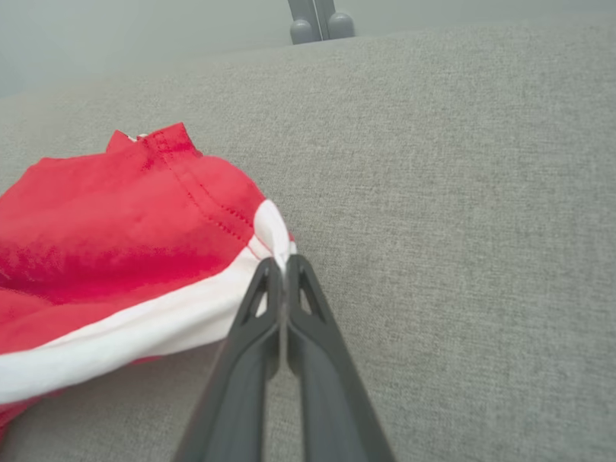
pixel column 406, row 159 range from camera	8.4in
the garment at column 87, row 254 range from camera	6.8in
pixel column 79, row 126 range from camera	13.5in
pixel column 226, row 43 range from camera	27.7in
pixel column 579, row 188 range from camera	7.1in
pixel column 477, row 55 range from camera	10.3in
